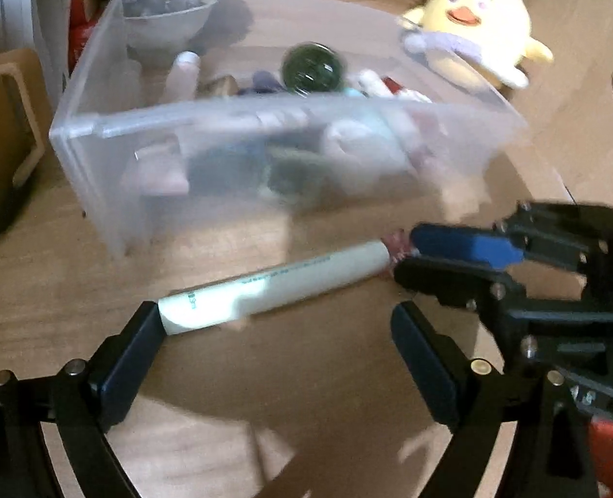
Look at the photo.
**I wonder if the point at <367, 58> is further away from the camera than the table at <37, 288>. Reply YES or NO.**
YES

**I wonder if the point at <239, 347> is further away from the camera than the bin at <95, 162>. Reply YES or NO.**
YES

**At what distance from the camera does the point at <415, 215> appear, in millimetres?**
Around 181 millimetres.

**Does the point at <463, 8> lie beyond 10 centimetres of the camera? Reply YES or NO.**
YES

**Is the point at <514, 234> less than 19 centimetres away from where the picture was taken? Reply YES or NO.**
YES

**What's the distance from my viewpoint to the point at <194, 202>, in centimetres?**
It's 11.1 centimetres away.

